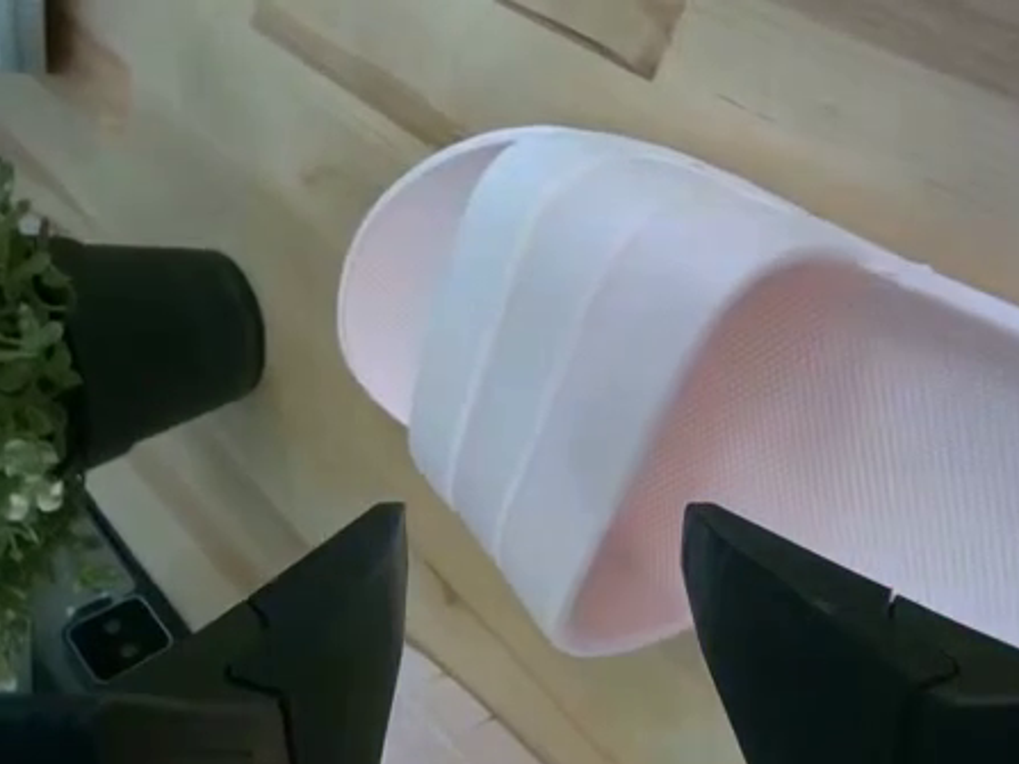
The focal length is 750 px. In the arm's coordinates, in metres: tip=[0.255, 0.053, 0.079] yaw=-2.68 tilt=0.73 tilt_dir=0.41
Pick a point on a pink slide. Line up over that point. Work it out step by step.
Pink slide: pixel (641, 345)
Going straight down, the gripper lands at: (773, 408)
Error right in the picture ≈ -0.007 m
Error up in the picture ≈ 0.021 m
Picture right, in the arm's axes = (cos(yaw), sin(yaw)) = (cos(-2.68), sin(-2.68)) = (-0.895, -0.445)
Picture up, in the arm's axes = (-sin(yaw), cos(yaw)) = (0.445, -0.895)
Move = error right × picture right + error up × picture up = -0.007 × (-0.895, -0.445) + 0.021 × (0.445, -0.895) = (0.016, -0.016) m
Goal = tip + move = (0.255, 0.053) + (0.016, -0.016) = (0.271, 0.037) m
Distance to move = √(0.016² + (-0.016)²) = 0.023 m
Lined up before moving (within 0.02 m)? 0.023 ≥ 0.02, so no
